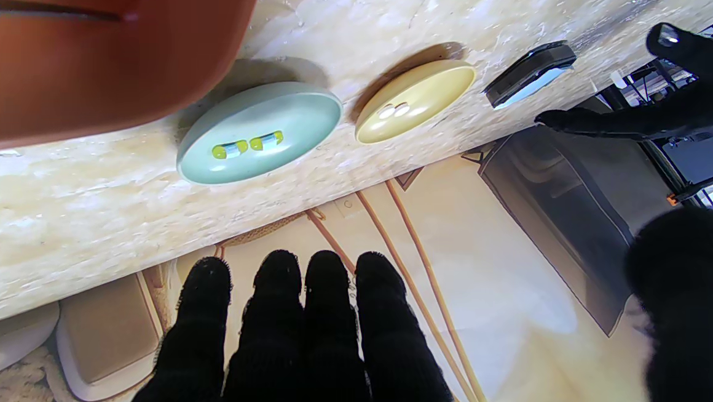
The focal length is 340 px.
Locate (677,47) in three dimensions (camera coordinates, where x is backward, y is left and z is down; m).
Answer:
(-0.255, -0.239, -0.115)

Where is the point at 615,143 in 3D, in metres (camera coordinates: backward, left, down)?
(-0.888, -0.666, -0.149)

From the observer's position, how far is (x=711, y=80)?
0.875 ft

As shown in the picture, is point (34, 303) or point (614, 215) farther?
point (614, 215)

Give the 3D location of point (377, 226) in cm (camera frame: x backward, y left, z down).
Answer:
(-60.4, -3.7, 4.6)

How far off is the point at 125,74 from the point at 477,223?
683 mm

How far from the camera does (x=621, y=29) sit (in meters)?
0.39

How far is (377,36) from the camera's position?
7.13 inches

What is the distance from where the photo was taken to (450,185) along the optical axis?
0.71 m

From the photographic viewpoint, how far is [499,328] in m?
0.60

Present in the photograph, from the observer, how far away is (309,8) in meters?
0.14

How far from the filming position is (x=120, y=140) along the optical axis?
0.16 meters

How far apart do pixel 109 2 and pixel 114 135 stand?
0.09 metres

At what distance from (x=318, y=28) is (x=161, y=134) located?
0.10m

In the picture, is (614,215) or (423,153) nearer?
(423,153)

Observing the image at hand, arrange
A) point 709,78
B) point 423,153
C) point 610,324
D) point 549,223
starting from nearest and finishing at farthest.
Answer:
1. point 709,78
2. point 423,153
3. point 610,324
4. point 549,223

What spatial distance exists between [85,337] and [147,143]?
342mm

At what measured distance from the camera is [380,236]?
598mm

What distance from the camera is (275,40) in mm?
147

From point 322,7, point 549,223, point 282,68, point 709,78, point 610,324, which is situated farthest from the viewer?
point 549,223

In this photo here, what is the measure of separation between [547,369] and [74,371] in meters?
0.69

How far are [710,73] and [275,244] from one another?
50.6cm

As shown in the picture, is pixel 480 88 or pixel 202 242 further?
pixel 202 242
